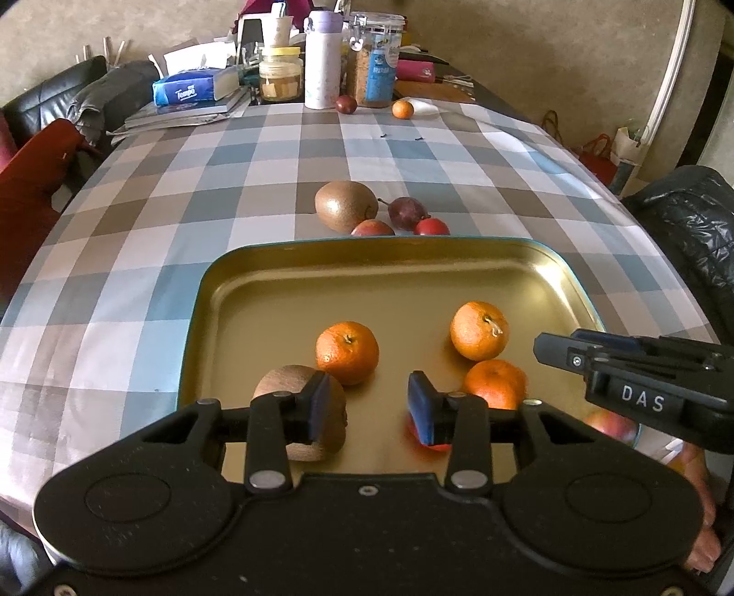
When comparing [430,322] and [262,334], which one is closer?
[262,334]

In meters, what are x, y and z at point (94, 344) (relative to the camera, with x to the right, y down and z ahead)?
(-0.234, 0.039, 0.219)

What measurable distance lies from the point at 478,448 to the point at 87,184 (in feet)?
1.97

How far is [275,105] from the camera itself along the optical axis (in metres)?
0.57

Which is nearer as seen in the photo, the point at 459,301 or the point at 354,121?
the point at 459,301

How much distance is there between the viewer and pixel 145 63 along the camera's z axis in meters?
0.76

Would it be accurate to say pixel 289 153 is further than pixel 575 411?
Yes

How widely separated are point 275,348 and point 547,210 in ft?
1.26

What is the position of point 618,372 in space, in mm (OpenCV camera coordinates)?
(104, 31, 113)

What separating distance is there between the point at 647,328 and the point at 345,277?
334mm

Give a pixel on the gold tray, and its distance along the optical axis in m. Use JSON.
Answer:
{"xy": [565, 273], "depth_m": 0.279}

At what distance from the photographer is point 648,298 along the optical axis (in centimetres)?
32.0

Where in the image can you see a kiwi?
(280,385)

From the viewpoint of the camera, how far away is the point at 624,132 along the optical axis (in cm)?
173.0

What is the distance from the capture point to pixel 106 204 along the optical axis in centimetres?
34.6

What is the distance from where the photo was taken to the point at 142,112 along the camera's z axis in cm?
53.3

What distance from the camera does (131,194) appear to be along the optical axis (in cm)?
36.1

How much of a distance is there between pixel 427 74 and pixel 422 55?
1.854 feet

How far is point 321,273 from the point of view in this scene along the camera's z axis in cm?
28.5
